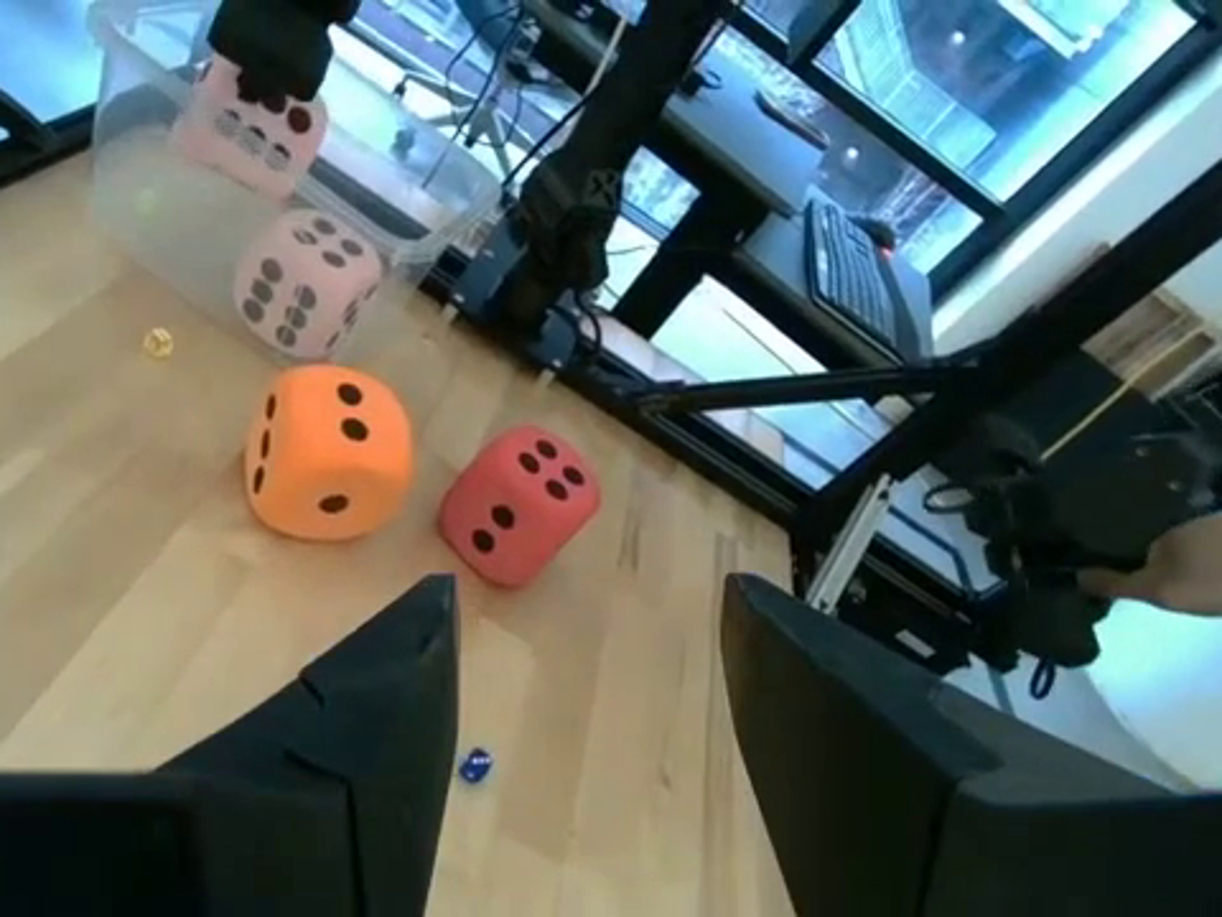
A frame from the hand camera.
After applying np.flipud to the image, which would appear lower, the orange soft cube die at <332, 441> or the pale pink die at <309, 271>? the pale pink die
Could the gripper sweep through the whole left half of the photo and hit the pale pink die at <309, 271>? yes
Where should a highlight box go to cover the pale pink die at <309, 271>, right or left? left
